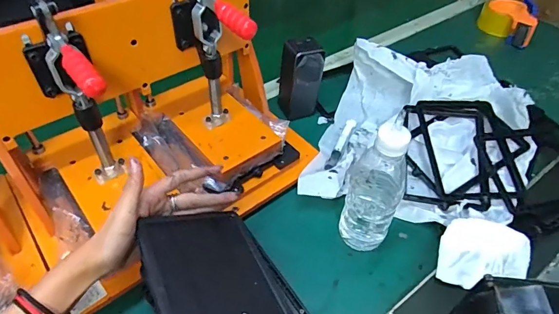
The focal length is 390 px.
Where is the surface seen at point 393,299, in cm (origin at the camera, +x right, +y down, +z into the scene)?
(13.5, 16.8, 45.5)

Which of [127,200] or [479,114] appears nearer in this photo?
[127,200]

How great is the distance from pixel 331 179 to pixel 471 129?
0.784 ft

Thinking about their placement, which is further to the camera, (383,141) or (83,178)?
(83,178)

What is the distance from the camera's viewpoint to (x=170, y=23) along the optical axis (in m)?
0.459

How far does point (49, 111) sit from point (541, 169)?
0.696 meters

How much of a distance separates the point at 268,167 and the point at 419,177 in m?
0.222

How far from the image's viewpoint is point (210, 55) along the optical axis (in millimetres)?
478

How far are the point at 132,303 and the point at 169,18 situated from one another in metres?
0.331

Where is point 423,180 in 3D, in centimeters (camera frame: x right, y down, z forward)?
(20.8, 3.4, 55.8)

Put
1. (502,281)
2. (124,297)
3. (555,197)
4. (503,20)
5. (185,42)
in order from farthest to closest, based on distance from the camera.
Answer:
1. (503,20)
2. (555,197)
3. (185,42)
4. (124,297)
5. (502,281)

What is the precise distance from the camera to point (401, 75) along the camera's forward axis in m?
0.628

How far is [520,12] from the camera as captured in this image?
2.803 feet

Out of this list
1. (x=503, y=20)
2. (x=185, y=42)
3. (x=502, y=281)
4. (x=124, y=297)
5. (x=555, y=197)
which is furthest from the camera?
(x=503, y=20)

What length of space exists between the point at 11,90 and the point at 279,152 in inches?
12.76

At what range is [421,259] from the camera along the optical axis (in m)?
0.498

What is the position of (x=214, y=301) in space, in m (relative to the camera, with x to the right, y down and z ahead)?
(-0.058, 0.131, 0.349)

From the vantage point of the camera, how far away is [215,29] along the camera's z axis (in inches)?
18.68

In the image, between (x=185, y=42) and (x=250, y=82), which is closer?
(x=185, y=42)

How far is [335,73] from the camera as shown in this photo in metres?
0.761

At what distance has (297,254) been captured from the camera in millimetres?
490

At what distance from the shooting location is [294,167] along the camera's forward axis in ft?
1.839

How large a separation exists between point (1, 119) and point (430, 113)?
1.837ft
